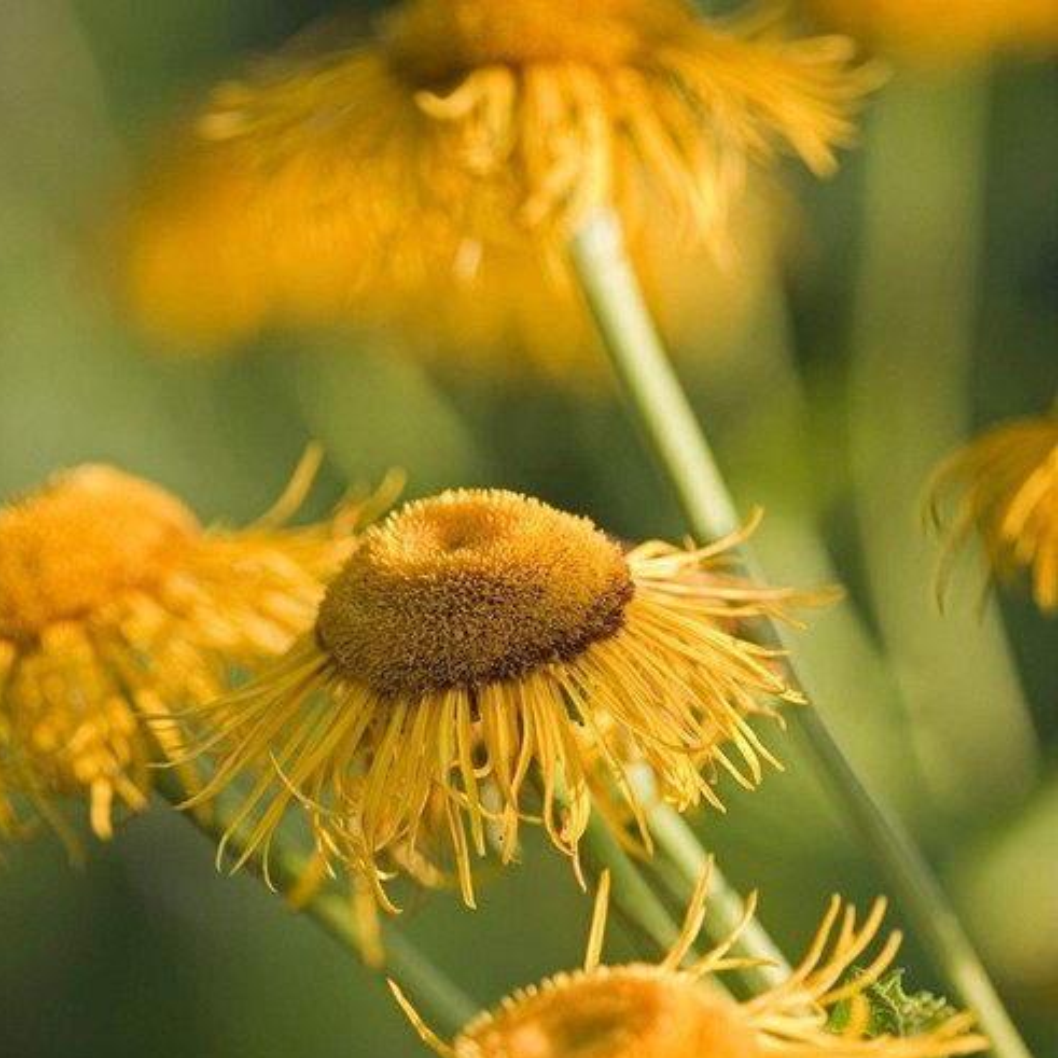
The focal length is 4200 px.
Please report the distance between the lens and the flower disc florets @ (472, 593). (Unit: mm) ~393 millimetres.
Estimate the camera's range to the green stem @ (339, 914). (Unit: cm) ~42.4 centimetres.
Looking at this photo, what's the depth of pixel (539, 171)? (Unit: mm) ~473 millimetres.
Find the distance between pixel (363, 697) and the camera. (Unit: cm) ~40.1 centimetres.
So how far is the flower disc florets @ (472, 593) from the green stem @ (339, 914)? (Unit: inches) ~1.9 inches.
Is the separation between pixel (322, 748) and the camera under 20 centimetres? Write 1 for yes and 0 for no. 0
